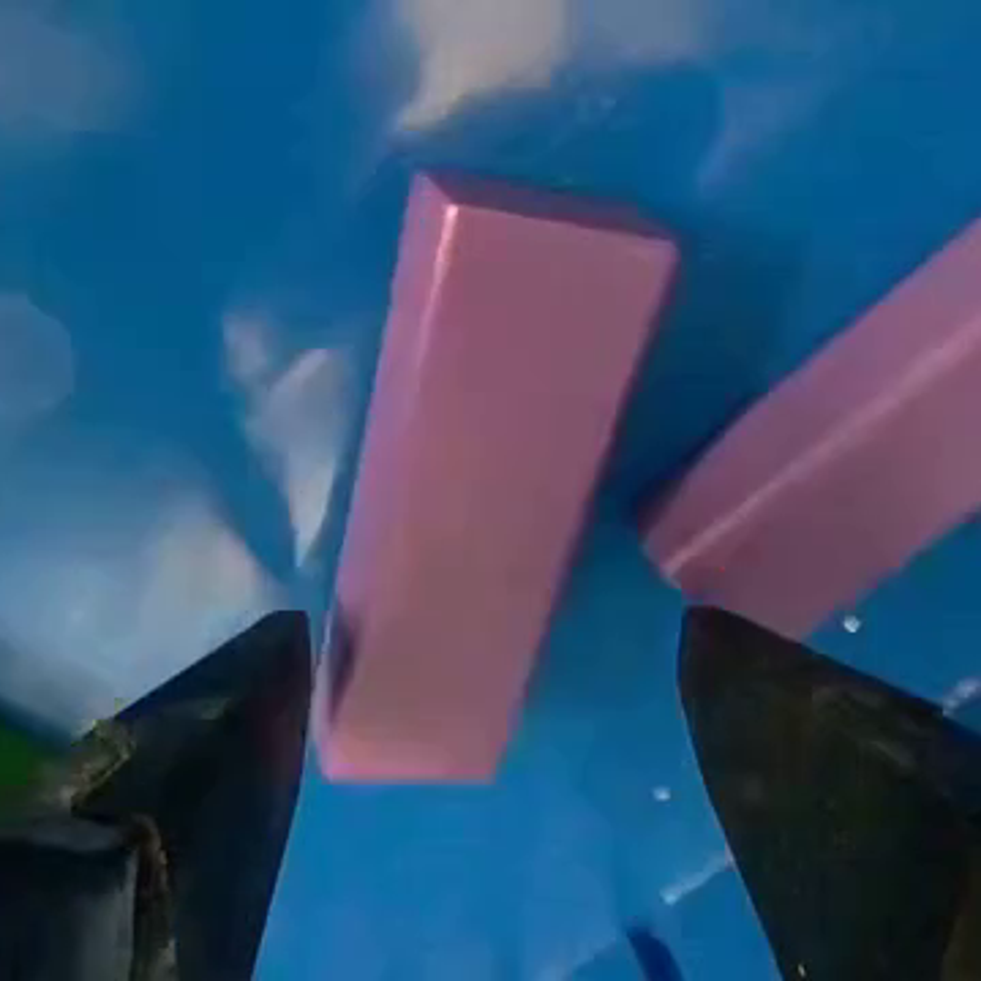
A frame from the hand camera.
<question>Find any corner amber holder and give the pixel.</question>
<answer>I don't see the corner amber holder anywhere in the frame.</answer>
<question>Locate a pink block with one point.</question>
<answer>(486, 467)</answer>
